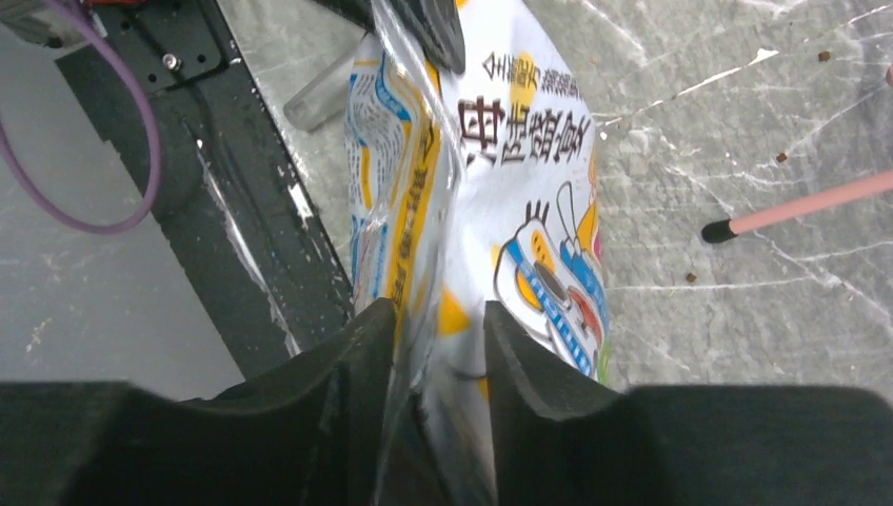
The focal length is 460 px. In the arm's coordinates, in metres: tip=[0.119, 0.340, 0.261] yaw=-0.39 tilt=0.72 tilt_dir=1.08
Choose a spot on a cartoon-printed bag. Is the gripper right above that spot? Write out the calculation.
Cartoon-printed bag: at (475, 202)
Going straight down, the gripper lands at: (437, 308)
Offset right in the picture ~ 0.013 m
Offset up in the picture ~ 0.034 m
Picture right, in the arm's axes = (cos(yaw), sin(yaw)) = (cos(-0.39), sin(-0.39)) = (0.925, -0.380)
Picture up, in the arm's axes = (-sin(yaw), cos(yaw)) = (0.380, 0.925)
Move = offset right * picture right + offset up * picture up = 0.013 * (0.925, -0.380) + 0.034 * (0.380, 0.925) = (0.025, 0.027) m
New position = tip + move = (0.119, 0.340) + (0.025, 0.027) = (0.144, 0.367) m
Distance to move = sqrt(0.025**2 + 0.027**2) = 0.037 m
Lined up (within 0.02 m)? 0.037 >= 0.02, so no
